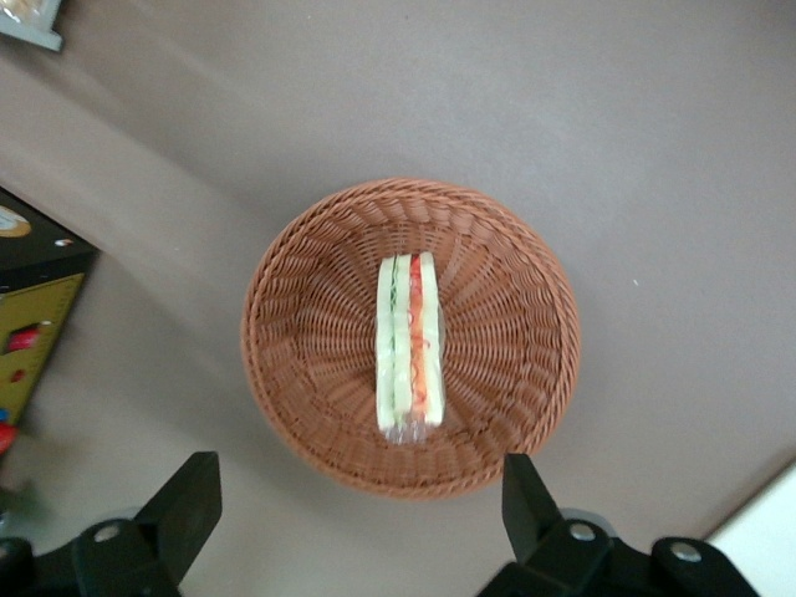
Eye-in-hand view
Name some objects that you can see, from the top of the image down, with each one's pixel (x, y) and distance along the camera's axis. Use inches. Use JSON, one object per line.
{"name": "black and yellow box", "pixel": [44, 266], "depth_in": 16.1}
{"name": "brown wicker basket", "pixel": [513, 352], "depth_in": 17.9}
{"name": "wrapped sandwich", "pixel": [411, 401], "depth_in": 13.9}

